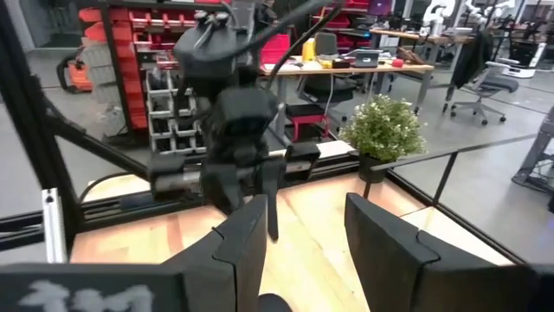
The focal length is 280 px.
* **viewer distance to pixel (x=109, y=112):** 2.43 m
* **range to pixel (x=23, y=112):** 0.39 m
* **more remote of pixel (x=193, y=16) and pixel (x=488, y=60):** pixel (x=488, y=60)
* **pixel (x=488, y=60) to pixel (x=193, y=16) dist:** 3.55 m
